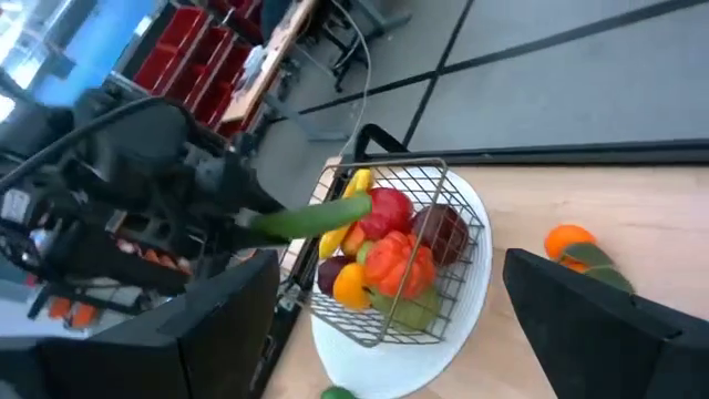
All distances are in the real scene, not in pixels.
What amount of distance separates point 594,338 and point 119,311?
106.52 inches

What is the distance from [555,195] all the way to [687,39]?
1348mm

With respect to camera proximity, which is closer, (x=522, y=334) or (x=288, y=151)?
(x=522, y=334)

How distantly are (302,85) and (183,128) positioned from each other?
13.989ft

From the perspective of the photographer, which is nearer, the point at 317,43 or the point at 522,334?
the point at 522,334

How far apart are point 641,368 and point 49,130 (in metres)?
0.405

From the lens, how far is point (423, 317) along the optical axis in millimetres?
438

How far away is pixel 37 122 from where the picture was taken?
0.302m

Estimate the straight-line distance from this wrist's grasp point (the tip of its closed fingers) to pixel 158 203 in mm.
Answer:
299

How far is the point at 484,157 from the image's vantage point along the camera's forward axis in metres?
0.501

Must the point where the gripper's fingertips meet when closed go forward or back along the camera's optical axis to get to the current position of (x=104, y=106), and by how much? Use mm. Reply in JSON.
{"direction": "forward", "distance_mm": 172}

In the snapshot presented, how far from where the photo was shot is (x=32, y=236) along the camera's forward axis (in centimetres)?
43.8

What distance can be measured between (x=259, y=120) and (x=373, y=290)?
453.3 centimetres

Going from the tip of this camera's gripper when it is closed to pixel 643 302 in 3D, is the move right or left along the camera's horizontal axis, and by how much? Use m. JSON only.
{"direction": "right", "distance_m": 0.046}

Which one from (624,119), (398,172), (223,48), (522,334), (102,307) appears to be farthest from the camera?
(223,48)

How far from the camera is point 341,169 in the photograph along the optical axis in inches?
30.68

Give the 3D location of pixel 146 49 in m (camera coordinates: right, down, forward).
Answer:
(-2.271, -1.657, 3.850)

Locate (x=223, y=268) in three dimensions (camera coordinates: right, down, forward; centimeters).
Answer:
(-13.2, 6.7, 35.5)

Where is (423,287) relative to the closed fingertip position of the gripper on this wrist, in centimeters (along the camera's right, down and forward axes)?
(6.5, 7.6, 28.7)

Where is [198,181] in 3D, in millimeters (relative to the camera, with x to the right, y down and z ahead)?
(-155, -20, 352)

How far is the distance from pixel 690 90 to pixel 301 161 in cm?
264.8

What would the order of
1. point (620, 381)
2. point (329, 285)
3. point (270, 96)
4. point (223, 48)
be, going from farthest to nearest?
point (223, 48) > point (270, 96) > point (329, 285) > point (620, 381)

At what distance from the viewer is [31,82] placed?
3548 mm

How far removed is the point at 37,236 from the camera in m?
0.440

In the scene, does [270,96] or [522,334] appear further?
[270,96]

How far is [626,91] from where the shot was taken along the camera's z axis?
4.273ft

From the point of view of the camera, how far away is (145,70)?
12.559ft
